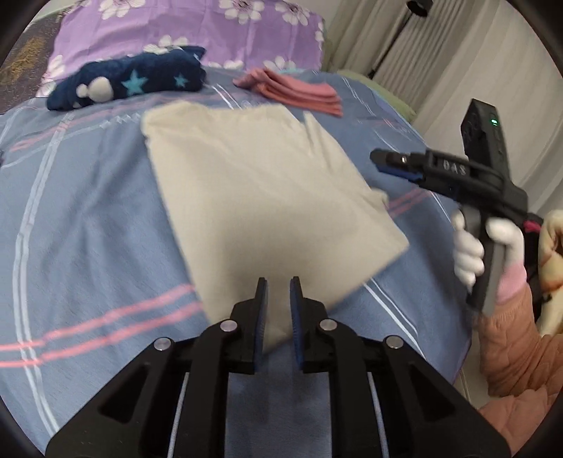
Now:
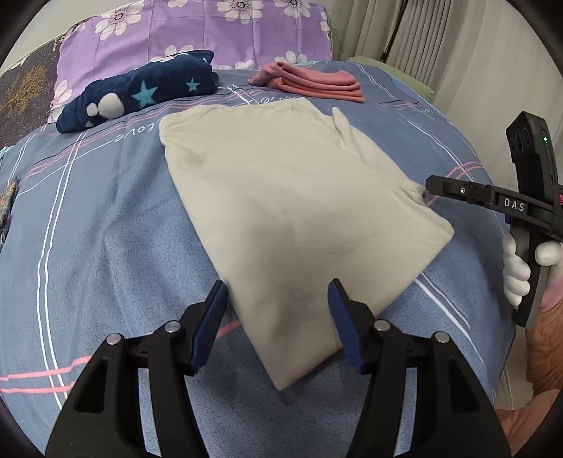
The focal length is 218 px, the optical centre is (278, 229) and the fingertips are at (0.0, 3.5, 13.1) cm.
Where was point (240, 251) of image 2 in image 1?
[206, 243]
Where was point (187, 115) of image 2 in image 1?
[169, 110]
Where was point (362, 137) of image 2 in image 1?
[332, 148]
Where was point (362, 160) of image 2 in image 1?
[328, 169]
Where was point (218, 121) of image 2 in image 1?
[196, 120]
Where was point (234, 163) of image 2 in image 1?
[208, 163]
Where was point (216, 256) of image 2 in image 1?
[185, 244]
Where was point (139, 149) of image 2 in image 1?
[122, 137]
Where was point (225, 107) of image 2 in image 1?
[205, 107]
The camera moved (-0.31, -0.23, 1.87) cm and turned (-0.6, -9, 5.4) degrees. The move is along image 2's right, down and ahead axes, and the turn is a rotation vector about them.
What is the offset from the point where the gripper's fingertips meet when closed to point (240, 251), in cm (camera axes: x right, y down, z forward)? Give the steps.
In image 1: (206, 243)
Lens distortion: small
Without the rotation = (206, 243) rotated by (0.6, 9, -5.4) degrees = (244, 245)
Disparity in y = 245 - 251 = -6 px, too small to triangulate
Depth: about 13.3 cm
Right of the camera = (x - centre x) * depth / focal length = (240 - 278) * 13.3 / 218 = -2.3 cm
Down from the camera = (y - centre y) * depth / focal length = (251 - 229) * 13.3 / 218 = 1.3 cm
From the fingertips = (right, down, depth) - fingertips = (-2.3, 1.3, 13.3) - (0.0, 3.5, 13.1) = (-2.3, -2.2, 0.2) cm
If I closed now, would that point be between the fingertips? no
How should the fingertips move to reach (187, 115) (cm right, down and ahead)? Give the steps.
In image 1: (169, 110)
Lens distortion: too large to triangulate
Depth: about 23.1 cm
Right of the camera: about -11.6 cm
Down from the camera: about -14.5 cm
From the fingertips = (right, down, depth) - fingertips = (-11.6, -14.5, 23.1) - (0.0, 3.5, 13.1) = (-11.6, -18.0, 10.0) cm
If I closed now, would that point be between the fingertips? no
